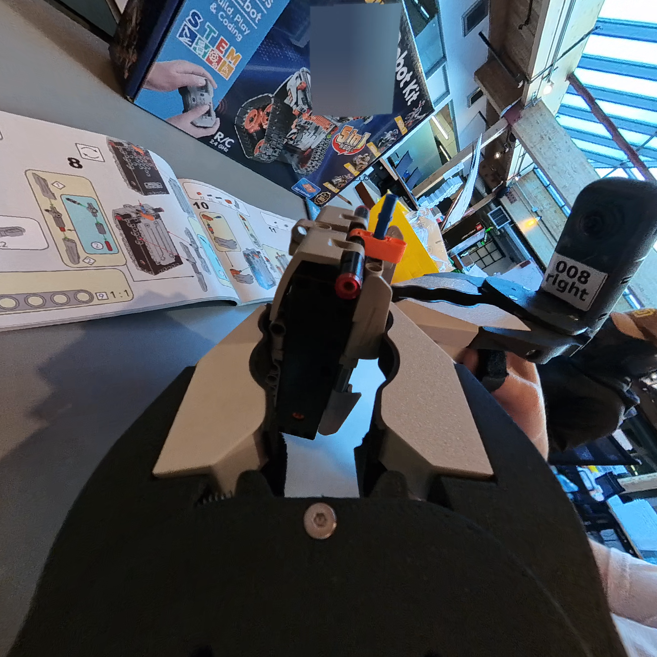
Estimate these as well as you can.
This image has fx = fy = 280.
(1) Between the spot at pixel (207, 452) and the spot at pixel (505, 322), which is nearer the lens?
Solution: the spot at pixel (207, 452)
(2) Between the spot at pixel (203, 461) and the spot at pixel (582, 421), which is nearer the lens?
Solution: the spot at pixel (203, 461)
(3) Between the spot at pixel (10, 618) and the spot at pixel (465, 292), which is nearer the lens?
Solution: the spot at pixel (10, 618)
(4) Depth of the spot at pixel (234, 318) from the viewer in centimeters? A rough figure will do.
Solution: approx. 21 cm
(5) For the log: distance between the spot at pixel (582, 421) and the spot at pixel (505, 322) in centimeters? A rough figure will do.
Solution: approx. 115 cm
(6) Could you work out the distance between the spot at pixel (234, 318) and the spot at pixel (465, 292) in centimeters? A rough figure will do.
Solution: approx. 17 cm
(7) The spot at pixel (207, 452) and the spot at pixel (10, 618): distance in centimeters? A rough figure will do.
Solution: approx. 9 cm
